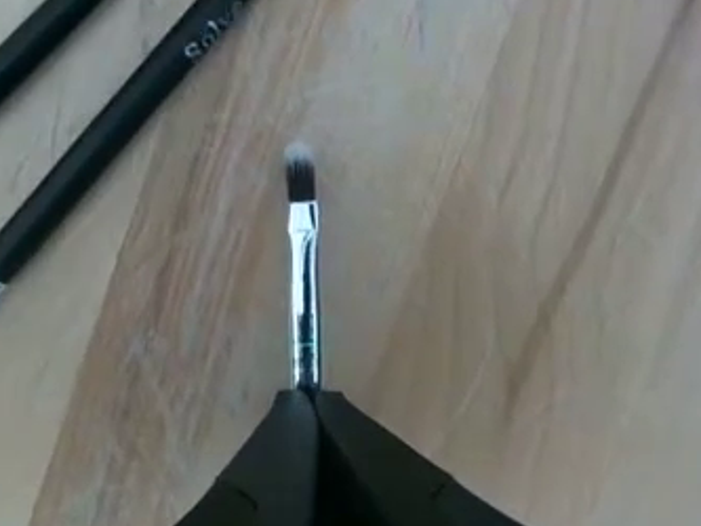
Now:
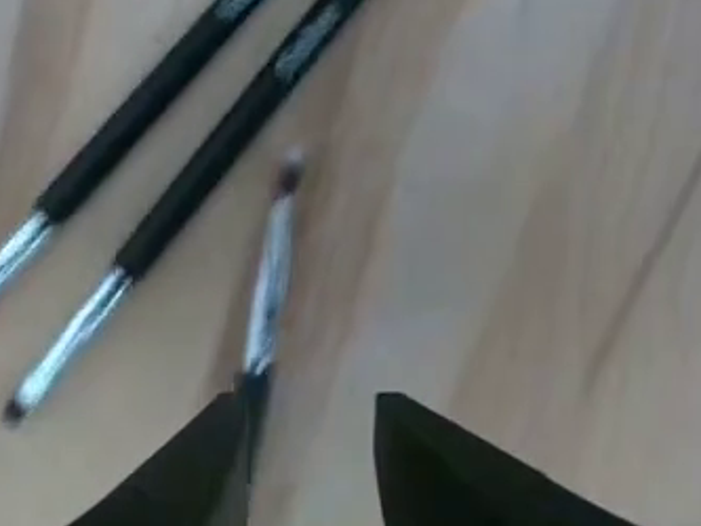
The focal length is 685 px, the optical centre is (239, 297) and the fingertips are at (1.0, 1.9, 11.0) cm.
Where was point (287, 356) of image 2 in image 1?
[171, 367]
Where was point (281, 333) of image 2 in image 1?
[161, 342]
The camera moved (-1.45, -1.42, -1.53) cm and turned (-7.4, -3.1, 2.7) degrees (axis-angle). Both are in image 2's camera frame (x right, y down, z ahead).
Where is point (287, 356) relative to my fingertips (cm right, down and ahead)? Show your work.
Match in image 1: (171, 367)
Lens distortion: small
With the camera's turn undone = (171, 367) rotated by (7.4, 3.1, -2.7) degrees = (210, 280)
Parallax in x = 210 - 287 = -77 px
Pixels from centre = 210 - 239 = -29 px
Depth = (focal length * move right - pixels from centre * move ahead) / parallax = (685 * (-1.45) - (-29) * (-1.53)) / (-77) = (-993.25 - 44.37) / (-77) = -1037.62 / (-77) = 13.5 cm
Right of the camera = (x - centre x) * depth / focal length = (287 - 239) * 13.5 / 685 = 0.9 cm
Down from the camera = (y - centre y) * depth / focal length = (356 - 297) * 13.5 / 685 = 1.2 cm
From the fingertips = (right, down, depth) - fingertips = (0.9, 1.2, 13.5) - (1.0, 1.9, 11.0) = (-0.1, -0.7, 2.5) cm
Between the fingers? no
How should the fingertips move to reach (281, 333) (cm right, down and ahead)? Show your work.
Match in image 1: (161, 342)
Lens distortion: small
With the camera's turn undone = (161, 342) rotated by (7.4, 3.1, -2.7) degrees = (199, 256)
Parallax in x = 199 - 281 = -82 px
Pixels from centre = 199 - 239 = -40 px
Depth = (focal length * move right - pixels from centre * move ahead) / parallax = (685 * (-1.45) - (-40) * (-1.53)) / (-82) = (-993.25 - 61.2) / (-82) = -1054.45 / (-82) = 12.9 cm
Right of the camera = (x - centre x) * depth / focal length = (281 - 239) * 12.9 / 685 = 0.8 cm
Down from the camera = (y - centre y) * depth / focal length = (333 - 297) * 12.9 / 685 = 0.7 cm
From the fingertips = (right, down, depth) - fingertips = (0.8, 0.7, 12.9) - (1.0, 1.9, 11.0) = (-0.2, -1.2, 1.9) cm
Between the fingers? no
